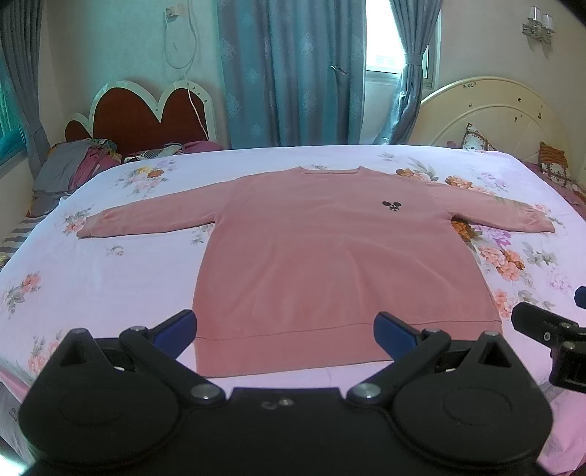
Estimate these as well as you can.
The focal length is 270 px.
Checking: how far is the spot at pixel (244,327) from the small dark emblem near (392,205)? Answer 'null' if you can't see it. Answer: 16.7 inches
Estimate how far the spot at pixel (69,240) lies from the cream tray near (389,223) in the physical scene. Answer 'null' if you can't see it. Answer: null
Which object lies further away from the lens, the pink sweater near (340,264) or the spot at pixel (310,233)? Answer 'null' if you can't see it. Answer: The spot at pixel (310,233)
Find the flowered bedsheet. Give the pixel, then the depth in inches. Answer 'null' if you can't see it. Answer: (91,278), 17.2 inches
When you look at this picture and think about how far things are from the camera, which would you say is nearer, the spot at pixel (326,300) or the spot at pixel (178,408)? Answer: The spot at pixel (178,408)
